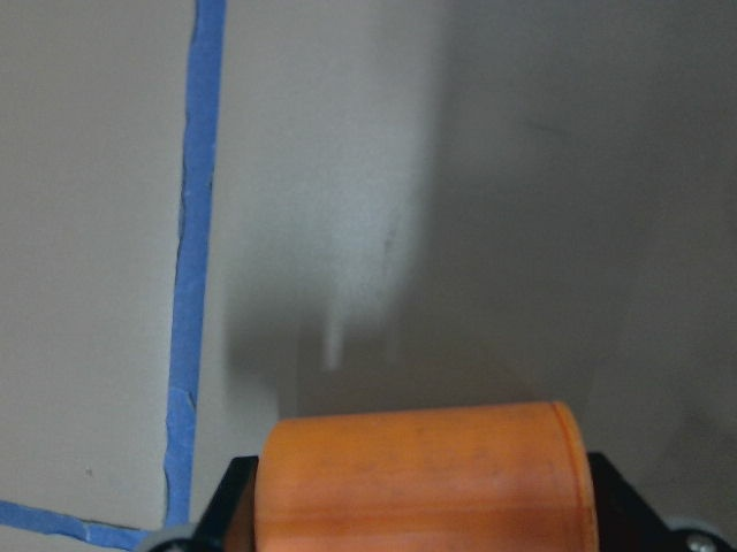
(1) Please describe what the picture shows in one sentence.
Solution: An orange, rounded object is seen close up at the bottom of the view, between dark parts that appear to belong to a gripper, above a grey surface marked with blue tape.
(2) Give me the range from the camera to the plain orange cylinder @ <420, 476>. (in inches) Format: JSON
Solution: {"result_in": 4.9}
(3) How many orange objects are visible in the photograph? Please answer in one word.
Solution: One
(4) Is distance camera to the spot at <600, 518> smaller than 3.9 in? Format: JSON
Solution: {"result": false}
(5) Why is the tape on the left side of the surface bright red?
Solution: The tape on the left side of the surface is blue, not red.
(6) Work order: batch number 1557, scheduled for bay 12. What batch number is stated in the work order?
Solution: The batch number stated in the work order is 1557.
